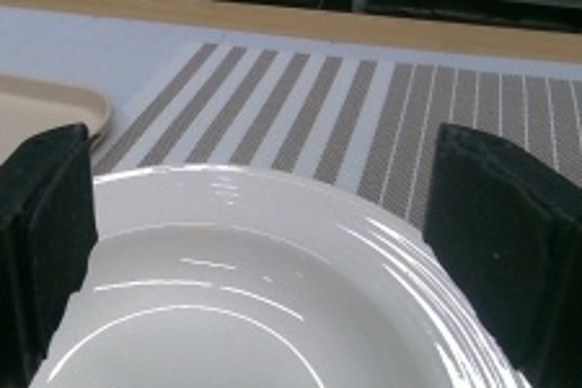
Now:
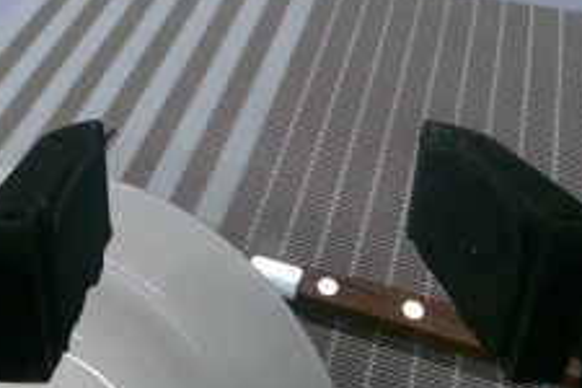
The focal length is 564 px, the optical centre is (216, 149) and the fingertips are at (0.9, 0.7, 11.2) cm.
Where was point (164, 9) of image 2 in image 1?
[268, 87]
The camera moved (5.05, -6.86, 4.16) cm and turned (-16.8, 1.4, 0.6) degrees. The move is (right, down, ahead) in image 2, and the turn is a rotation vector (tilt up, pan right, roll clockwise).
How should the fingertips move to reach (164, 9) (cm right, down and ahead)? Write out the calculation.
Same point in image 1: (268, 87)
Lens distortion: small
Corrected for the turn = (268, 87) rotated by (16.8, -1.4, -0.6) degrees = (256, -91)
Disparity in y = -91 - 9 = -100 px
Pixels from centre = -91 - 149 = -240 px
Depth = (focal length * move down - pixels from centre * move ahead) / disparity = (564 * (-6.86) - (-240) * 4.16) / (-100) = (-3869.04 - (-998.4)) / (-100) = -2870.64 / (-100) = 28.7 cm
Right of the camera = (x - centre x) * depth / focal length = (164 - 216) * 28.7 / 564 = -2.6 cm
Down from the camera = (y - centre y) * depth / focal length = (9 - 149) * 28.7 / 564 = -7.1 cm
Offset = (right, down, depth) - fingertips = (-2.6, -7.1, 28.7) - (0.9, 0.7, 11.2) = (-3.5, -7.8, 17.5) cm
Would closing now pinch that exact spot? no
